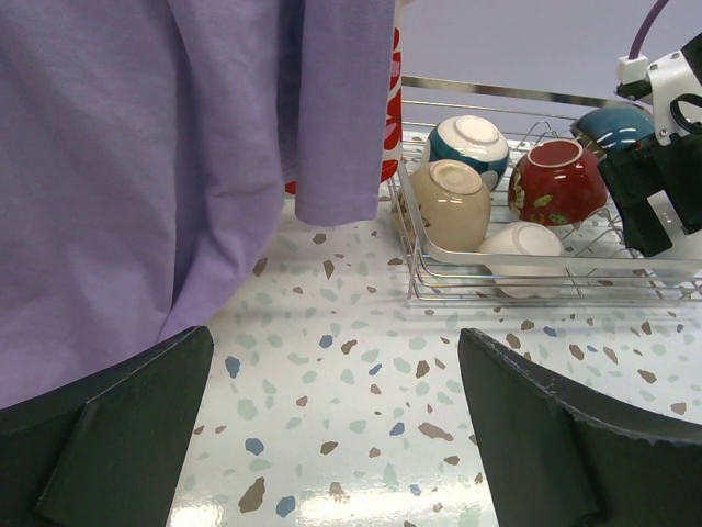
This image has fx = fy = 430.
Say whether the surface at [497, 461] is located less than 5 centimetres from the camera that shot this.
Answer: No
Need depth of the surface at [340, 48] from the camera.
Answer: 25.0 centimetres
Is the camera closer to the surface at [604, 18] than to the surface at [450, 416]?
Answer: No
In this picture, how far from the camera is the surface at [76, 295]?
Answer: 28.8 centimetres
